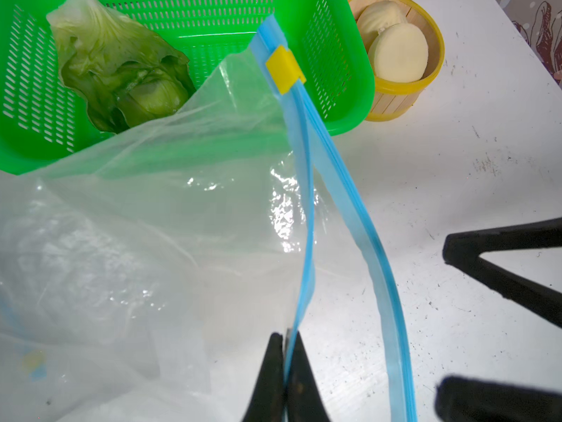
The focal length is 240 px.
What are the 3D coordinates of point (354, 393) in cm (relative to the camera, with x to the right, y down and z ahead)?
(8.1, 18.7, 26.4)

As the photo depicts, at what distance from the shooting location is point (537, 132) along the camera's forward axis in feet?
1.282

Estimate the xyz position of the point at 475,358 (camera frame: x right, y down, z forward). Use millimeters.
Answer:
(233, 166, 287)

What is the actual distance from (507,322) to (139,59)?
0.508m

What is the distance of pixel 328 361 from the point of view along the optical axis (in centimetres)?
26.9

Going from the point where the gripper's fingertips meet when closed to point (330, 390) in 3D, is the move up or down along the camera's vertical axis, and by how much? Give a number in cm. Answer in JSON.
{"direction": "down", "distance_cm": 13.4}

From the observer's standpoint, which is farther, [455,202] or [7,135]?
[455,202]

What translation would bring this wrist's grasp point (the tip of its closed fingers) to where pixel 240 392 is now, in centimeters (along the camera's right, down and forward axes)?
(-4.3, 13.0, 15.7)

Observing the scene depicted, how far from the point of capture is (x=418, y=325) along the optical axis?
0.290 metres

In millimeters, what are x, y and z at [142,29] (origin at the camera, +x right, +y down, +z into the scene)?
(-151, -186, 255)

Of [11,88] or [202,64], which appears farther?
[202,64]

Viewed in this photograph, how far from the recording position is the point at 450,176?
349 mm

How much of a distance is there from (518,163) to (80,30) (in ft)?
1.960

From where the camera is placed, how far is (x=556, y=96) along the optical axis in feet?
1.373

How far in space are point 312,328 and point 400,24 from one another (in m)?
0.365

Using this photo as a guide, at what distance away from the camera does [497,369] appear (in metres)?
0.287

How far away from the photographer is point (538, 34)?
484mm

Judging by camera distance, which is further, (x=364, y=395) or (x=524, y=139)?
(x=524, y=139)

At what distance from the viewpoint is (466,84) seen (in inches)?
15.82

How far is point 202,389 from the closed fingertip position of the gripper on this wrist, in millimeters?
212

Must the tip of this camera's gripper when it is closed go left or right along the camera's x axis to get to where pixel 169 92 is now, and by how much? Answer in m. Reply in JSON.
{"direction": "left", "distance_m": 0.128}

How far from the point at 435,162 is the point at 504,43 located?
12.20 inches

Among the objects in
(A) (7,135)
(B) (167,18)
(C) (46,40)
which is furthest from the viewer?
(B) (167,18)

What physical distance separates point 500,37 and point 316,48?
396 mm

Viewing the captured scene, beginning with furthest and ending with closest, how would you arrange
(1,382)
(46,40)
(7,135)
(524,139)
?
(524,139) > (46,40) > (1,382) > (7,135)

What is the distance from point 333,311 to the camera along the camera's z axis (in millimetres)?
283

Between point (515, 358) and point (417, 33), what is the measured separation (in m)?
0.396
